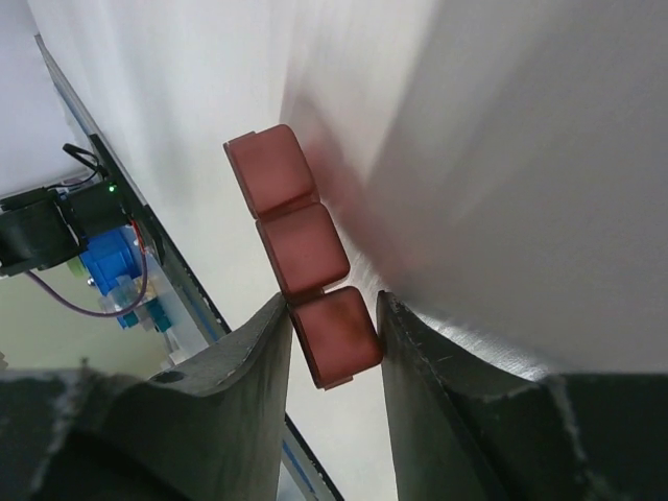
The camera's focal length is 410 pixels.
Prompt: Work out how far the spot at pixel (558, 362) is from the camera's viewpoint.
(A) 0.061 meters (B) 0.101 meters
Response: (B)

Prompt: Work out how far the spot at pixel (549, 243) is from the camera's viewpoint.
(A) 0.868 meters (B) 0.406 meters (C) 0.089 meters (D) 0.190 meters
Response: (C)

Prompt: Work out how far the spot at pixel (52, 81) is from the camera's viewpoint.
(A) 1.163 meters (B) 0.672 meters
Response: (B)

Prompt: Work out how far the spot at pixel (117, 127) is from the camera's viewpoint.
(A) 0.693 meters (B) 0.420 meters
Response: (B)

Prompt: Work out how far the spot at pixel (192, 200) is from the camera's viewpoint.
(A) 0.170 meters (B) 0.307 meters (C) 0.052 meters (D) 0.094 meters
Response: (B)

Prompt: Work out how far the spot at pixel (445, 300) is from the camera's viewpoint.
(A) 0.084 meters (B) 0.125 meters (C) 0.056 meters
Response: (B)

